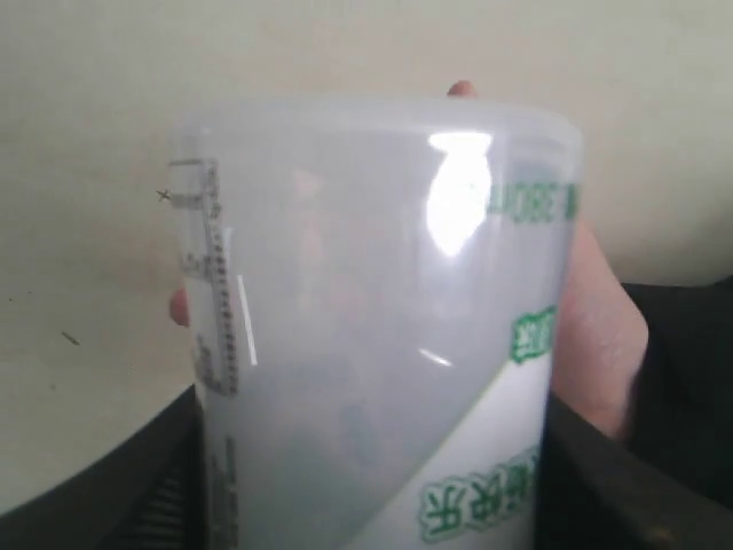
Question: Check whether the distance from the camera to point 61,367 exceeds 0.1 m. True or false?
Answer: true

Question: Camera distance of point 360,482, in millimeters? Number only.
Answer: 72

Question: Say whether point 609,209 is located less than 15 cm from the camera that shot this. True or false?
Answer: false

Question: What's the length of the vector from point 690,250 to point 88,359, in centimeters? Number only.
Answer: 33.4

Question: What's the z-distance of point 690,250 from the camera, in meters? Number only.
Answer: 0.270

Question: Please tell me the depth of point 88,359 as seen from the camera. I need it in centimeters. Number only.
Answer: 34.2

